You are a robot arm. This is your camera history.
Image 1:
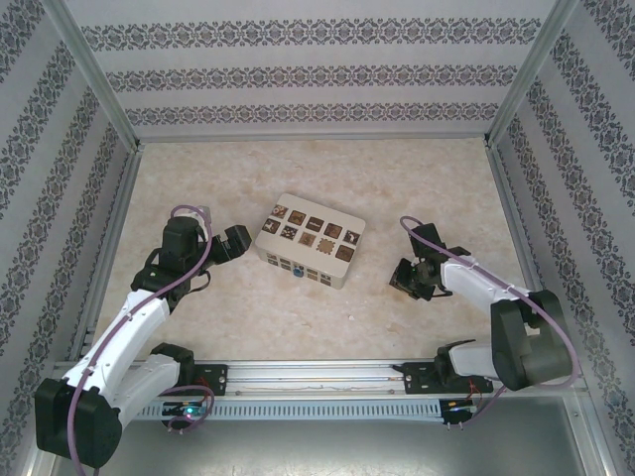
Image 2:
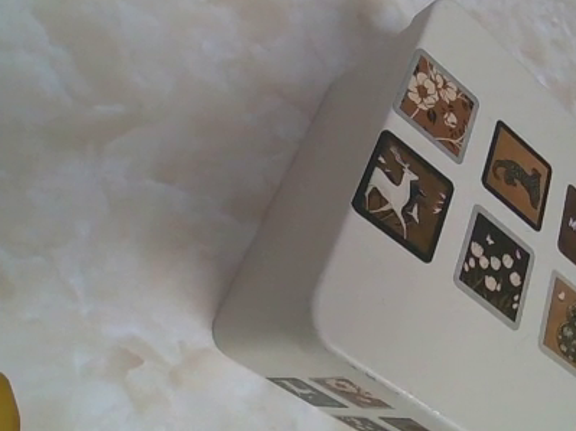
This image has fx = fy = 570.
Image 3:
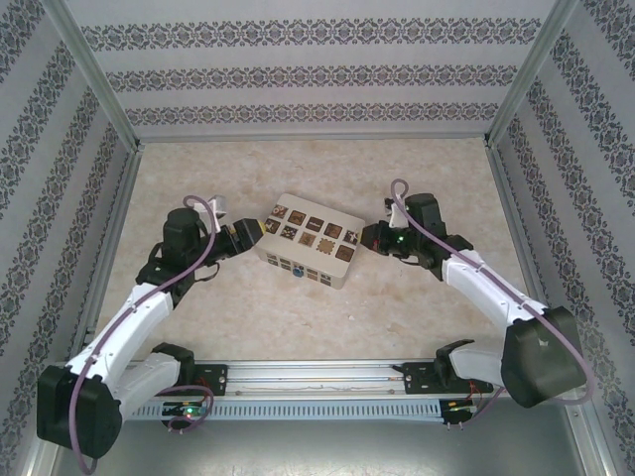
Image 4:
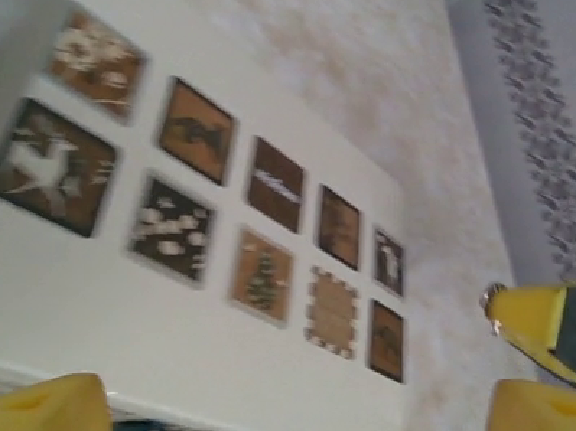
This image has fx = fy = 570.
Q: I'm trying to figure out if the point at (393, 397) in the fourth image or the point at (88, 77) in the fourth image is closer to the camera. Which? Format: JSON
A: {"value": "point at (88, 77) in the fourth image"}
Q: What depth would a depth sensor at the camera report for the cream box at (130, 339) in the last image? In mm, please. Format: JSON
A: {"value_mm": 199}
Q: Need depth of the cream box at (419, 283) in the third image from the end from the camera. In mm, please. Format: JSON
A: {"value_mm": 204}
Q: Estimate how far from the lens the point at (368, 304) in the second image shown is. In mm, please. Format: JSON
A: {"value_mm": 191}
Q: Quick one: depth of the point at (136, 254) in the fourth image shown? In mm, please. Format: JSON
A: {"value_mm": 209}
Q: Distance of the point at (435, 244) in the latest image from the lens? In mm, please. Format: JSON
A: {"value_mm": 592}
